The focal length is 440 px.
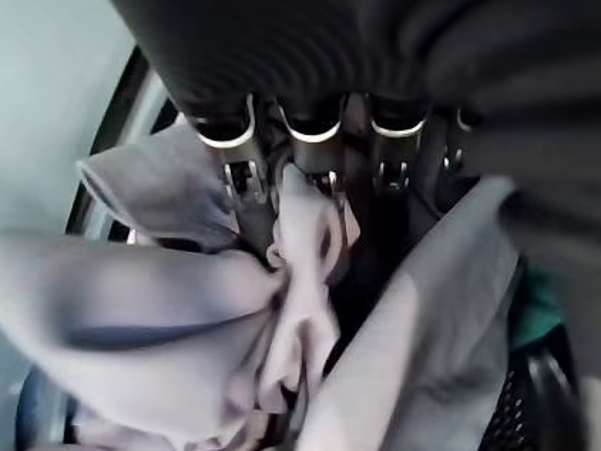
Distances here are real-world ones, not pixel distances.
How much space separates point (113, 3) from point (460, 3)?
0.137ft

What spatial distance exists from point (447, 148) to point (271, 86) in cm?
4.6

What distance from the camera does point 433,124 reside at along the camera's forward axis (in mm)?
110

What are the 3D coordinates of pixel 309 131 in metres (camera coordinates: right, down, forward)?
(0.002, -0.020, 0.099)

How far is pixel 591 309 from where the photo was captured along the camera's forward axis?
0.049m

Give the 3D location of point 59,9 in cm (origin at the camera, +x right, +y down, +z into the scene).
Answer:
(-6.5, -5.9, 14.3)

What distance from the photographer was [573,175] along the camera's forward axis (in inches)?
1.65

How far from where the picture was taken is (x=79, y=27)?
146 millimetres

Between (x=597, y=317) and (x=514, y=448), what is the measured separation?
123 mm

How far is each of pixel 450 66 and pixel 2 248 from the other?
8.2 cm

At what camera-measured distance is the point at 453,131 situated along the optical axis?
0.080 m

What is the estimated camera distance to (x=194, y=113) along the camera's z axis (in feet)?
0.282

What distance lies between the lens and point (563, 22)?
1.35 inches

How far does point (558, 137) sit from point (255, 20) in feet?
0.112

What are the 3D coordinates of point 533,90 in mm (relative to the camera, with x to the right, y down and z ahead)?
(21, -12, 40)

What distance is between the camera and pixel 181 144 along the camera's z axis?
0.414 feet

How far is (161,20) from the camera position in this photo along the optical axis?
5.8cm
